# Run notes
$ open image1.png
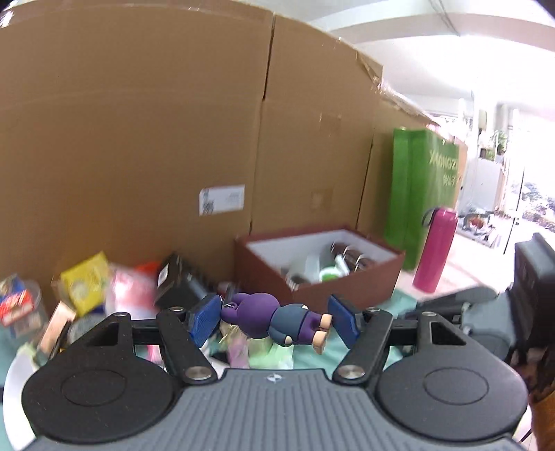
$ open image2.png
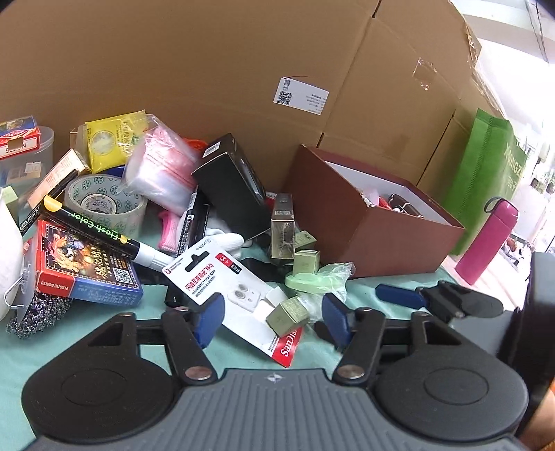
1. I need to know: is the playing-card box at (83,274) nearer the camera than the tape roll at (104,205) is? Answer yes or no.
Yes
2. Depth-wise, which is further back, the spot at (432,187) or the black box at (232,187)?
The spot at (432,187)
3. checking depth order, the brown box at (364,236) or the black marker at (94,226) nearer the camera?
The black marker
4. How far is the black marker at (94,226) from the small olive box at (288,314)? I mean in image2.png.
Around 17.0 centimeters
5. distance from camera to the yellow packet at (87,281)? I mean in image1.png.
Around 29.3 centimeters
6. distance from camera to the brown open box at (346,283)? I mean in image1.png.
Around 37.0 centimeters
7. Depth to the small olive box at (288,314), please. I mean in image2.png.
Around 19.6 centimeters
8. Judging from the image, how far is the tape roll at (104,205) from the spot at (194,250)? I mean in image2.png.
Around 9.8 centimeters
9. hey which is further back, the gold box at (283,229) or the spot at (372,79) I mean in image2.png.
The spot at (372,79)
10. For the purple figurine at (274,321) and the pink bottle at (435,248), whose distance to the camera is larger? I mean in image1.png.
The pink bottle
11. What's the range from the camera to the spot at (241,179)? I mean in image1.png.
Around 42.0 centimeters
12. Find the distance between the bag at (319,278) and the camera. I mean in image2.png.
Around 24.2 centimeters
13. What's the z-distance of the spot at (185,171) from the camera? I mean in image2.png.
Around 26.3 centimeters
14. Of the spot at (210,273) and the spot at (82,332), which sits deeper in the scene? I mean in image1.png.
The spot at (210,273)
